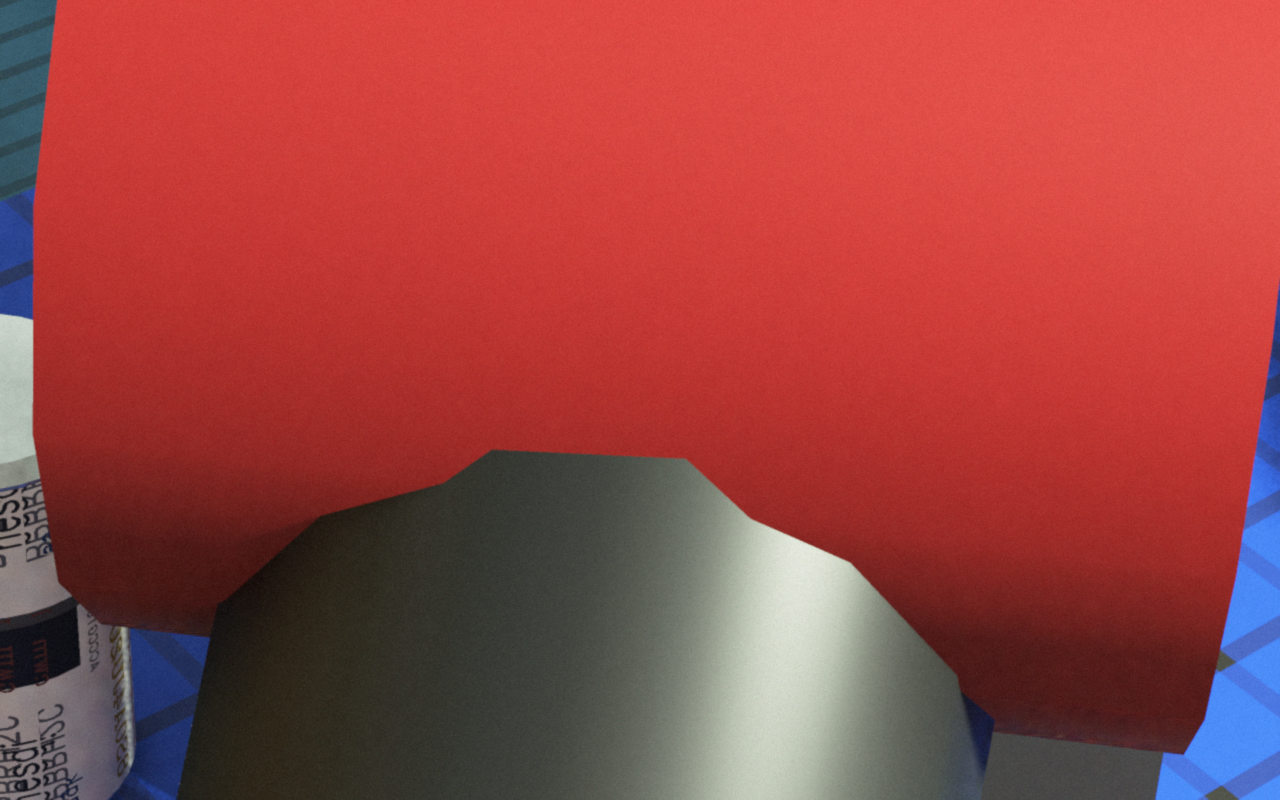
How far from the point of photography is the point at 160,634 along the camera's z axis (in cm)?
103.8

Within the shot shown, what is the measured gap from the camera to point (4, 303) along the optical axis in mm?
1147

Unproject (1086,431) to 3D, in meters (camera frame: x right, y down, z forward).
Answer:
(0.039, 0.003, 0.344)

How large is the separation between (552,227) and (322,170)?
0.069ft

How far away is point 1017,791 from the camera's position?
908 millimetres

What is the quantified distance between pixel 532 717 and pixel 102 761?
2.099 feet

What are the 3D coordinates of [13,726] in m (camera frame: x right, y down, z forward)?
(-0.152, 0.079, 0.947)

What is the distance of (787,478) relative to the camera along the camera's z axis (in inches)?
13.76

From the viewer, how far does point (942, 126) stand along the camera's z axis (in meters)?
0.341

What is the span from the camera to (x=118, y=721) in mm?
974

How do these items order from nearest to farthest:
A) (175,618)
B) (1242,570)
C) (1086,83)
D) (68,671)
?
(1086,83) < (175,618) < (68,671) < (1242,570)

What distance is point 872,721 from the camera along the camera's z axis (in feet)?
1.174

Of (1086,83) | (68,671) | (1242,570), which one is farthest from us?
(1242,570)

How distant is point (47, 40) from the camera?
2.429 meters

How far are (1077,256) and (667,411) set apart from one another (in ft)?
0.128

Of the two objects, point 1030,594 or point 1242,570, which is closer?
point 1030,594

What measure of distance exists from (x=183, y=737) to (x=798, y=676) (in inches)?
26.44

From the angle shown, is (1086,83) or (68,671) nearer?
(1086,83)

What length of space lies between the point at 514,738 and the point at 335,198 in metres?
0.050

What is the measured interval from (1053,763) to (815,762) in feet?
1.824

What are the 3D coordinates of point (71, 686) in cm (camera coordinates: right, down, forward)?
(-13.8, 7.0, 94.8)

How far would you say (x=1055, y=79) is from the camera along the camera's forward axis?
1.116 feet

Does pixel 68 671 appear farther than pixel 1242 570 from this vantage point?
No
